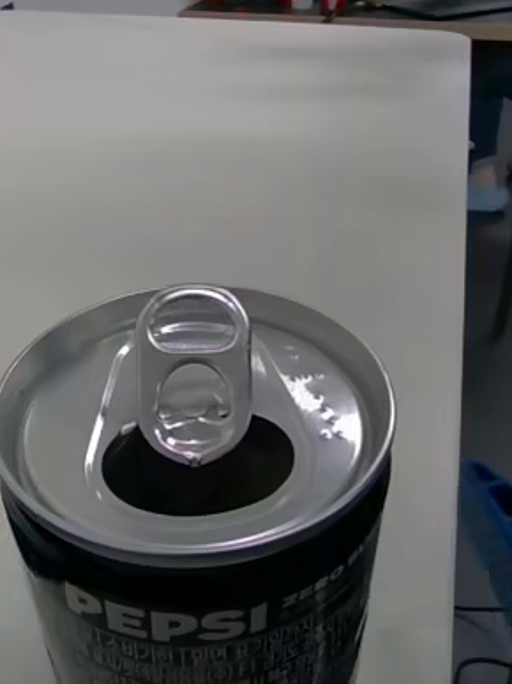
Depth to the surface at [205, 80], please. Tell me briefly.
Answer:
In camera coordinates, the surface at [205, 80] has a depth of 587 millimeters.
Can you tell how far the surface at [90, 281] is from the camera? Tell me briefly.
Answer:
The surface at [90, 281] has a depth from the camera of 311 millimeters.
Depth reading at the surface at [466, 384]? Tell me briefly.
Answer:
In this image, the depth of the surface at [466, 384] is roughly 1513 millimeters.
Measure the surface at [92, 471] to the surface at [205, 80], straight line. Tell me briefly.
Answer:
The Euclidean distance from the surface at [92, 471] to the surface at [205, 80] measures 557 millimeters.
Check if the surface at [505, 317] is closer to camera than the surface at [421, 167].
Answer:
No
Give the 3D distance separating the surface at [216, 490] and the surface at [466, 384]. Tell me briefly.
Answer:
From the surface at [216, 490] to the surface at [466, 384] it is 1501 millimeters.
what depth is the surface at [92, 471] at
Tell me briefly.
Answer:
From the lens, the surface at [92, 471] is about 86 millimeters away.
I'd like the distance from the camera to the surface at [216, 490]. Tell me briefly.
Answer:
From the lens, the surface at [216, 490] is about 85 millimeters away.
